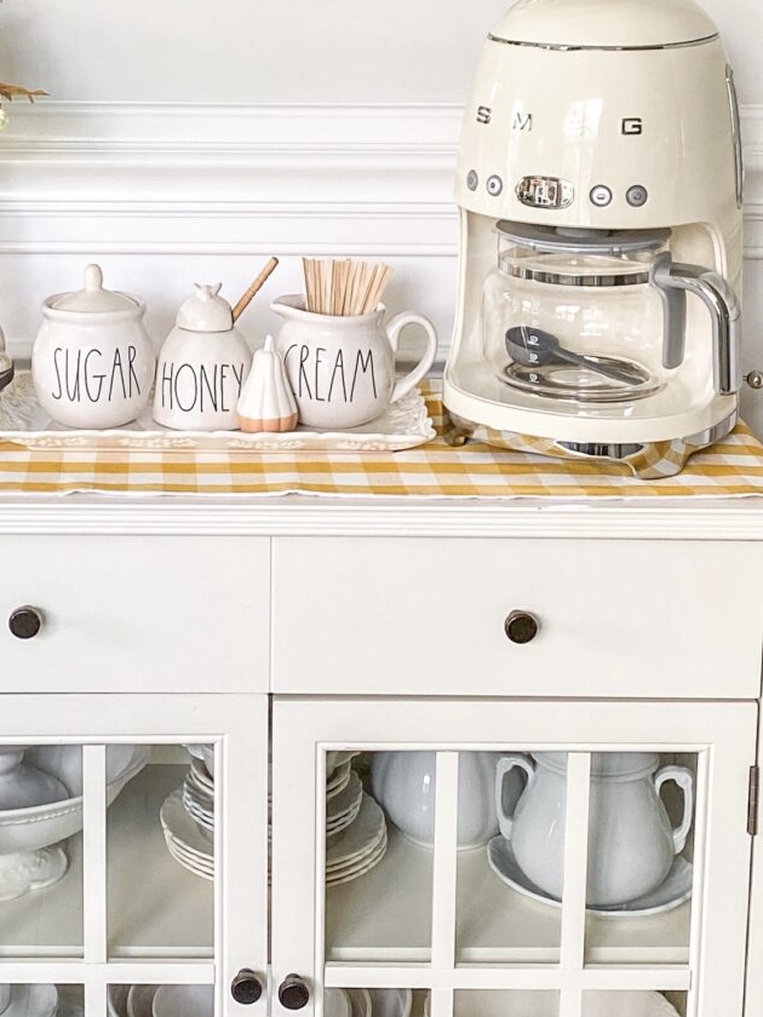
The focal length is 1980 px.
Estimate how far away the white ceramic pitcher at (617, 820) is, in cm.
156.9
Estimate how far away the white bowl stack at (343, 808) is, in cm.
158.4
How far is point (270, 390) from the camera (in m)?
1.675
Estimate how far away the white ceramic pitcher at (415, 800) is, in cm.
157.7
